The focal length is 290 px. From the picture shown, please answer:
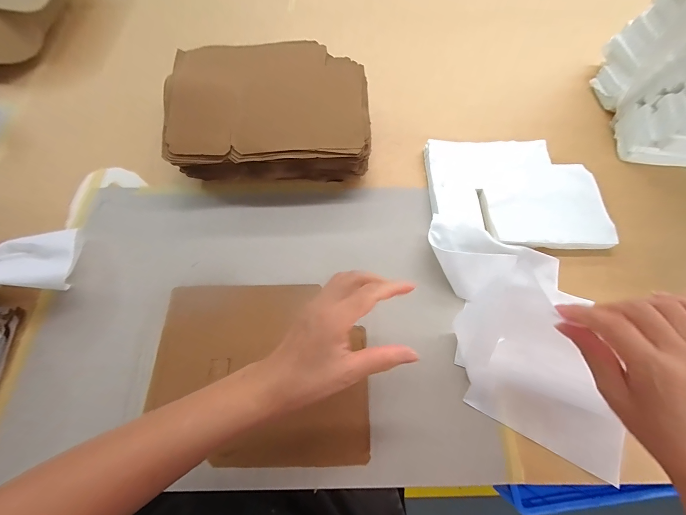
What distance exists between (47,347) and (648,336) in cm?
58.6

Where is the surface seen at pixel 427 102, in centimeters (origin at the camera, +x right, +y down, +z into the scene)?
(14.6, -26.8, 50.7)

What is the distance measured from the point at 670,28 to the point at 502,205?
0.32 metres

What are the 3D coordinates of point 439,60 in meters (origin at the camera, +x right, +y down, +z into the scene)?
(0.188, -0.383, 0.569)

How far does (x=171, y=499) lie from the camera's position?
1.221ft

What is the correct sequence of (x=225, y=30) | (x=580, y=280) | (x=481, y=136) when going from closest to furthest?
(x=580, y=280) < (x=481, y=136) < (x=225, y=30)

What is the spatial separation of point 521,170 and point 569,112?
174mm

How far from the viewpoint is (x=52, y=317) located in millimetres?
353

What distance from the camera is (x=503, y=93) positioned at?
0.51 metres

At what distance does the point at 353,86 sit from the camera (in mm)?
414

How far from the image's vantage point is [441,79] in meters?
0.53

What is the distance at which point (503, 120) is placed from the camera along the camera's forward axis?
499 millimetres

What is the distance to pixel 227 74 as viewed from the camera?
0.41 metres

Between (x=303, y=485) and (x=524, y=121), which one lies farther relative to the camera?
(x=524, y=121)

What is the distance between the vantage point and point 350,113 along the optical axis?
39.7 centimetres

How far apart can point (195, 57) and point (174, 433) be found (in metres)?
0.49

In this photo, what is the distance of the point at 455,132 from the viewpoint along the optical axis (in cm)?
49.2

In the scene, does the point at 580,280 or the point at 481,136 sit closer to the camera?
the point at 580,280

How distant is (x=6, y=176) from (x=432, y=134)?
0.65 metres

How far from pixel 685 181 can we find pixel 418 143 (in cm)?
40.1

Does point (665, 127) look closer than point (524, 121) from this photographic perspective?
Yes

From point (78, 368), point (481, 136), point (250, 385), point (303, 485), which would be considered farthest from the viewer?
point (481, 136)

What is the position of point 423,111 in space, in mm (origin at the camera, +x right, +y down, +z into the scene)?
(137, -248, 499)
